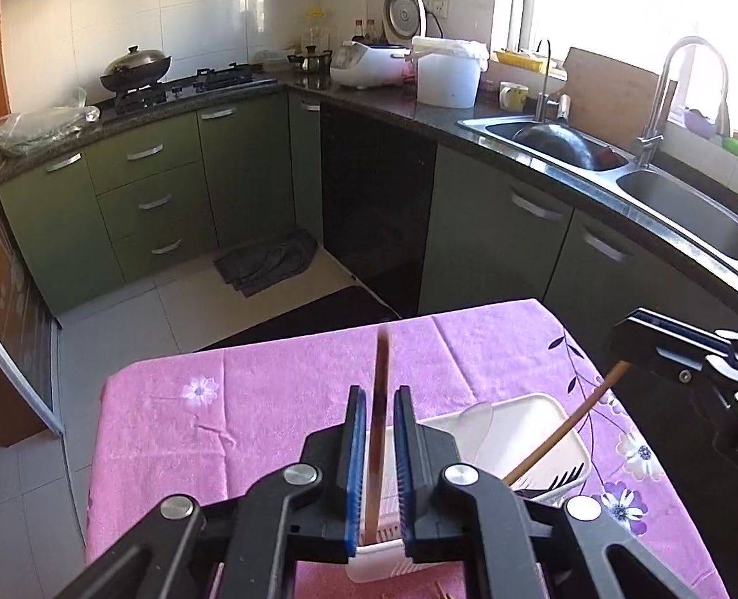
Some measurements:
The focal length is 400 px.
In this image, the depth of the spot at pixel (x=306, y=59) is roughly 160.5cm.
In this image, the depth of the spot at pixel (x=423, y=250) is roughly 117.3cm.
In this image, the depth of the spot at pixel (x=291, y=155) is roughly 168.8cm.
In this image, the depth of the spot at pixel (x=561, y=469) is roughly 18.2cm.
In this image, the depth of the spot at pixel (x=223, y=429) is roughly 36.7cm.
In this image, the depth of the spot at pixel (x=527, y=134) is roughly 91.8cm.
